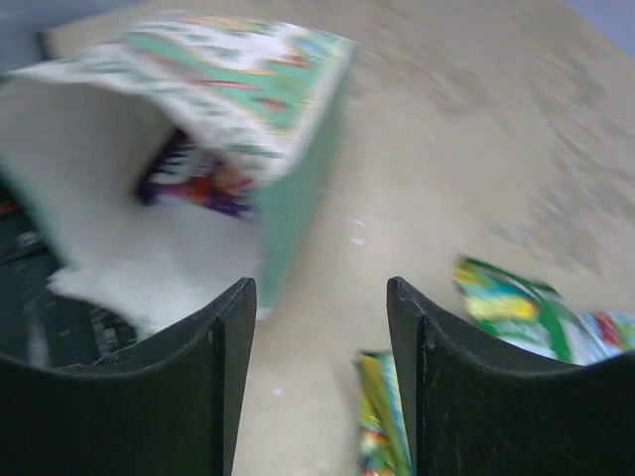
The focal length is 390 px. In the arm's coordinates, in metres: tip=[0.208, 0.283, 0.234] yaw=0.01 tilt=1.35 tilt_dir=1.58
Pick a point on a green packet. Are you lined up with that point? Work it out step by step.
Green packet: pixel (519, 309)
Where the gripper would land if it went straight down: (323, 371)
Gap right in the image ≈ 0.150 m
Gap up in the image ≈ 0.033 m
Image right, in the arm's axes = (cos(yaw), sin(yaw)) = (cos(0.01), sin(0.01)) = (1.000, 0.010)
Image up, in the arm's axes = (-sin(yaw), cos(yaw)) = (-0.010, 1.000)
Move = gap right × image right + gap up × image up = 0.150 × (1.000, 0.010) + 0.033 × (-0.010, 1.000) = (0.150, 0.035) m
New position = tip + move = (0.208, 0.283) + (0.150, 0.035) = (0.358, 0.318) m
Length of the move = √(0.150² + 0.035²) = 0.154 m
Lined up (within 0.02 m)? 0.154 ≥ 0.02, so no
